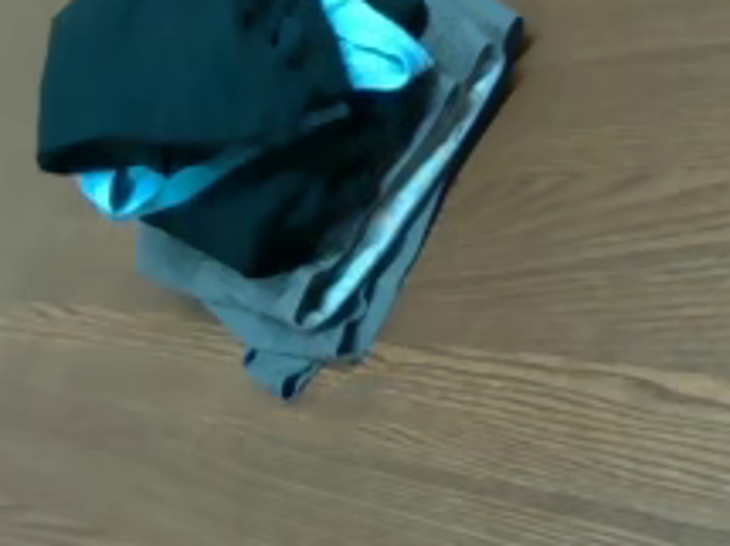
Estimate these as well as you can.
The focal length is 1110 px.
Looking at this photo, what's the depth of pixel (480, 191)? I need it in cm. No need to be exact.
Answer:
Maybe 71 centimetres.
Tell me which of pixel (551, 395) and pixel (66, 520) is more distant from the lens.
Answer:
I think pixel (66, 520).
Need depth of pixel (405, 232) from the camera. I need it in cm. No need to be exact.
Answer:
It's roughly 72 centimetres from the lens.
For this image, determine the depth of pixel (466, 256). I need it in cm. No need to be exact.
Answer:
I'd say 69 centimetres.
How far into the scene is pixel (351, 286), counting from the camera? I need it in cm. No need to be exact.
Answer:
Depth: 70 centimetres.
